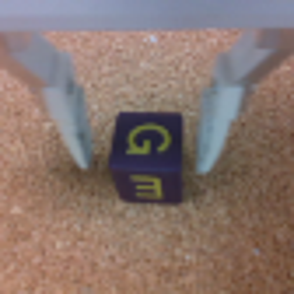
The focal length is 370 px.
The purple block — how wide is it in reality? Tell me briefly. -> 32 mm
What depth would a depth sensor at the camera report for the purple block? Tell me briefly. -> 165 mm.
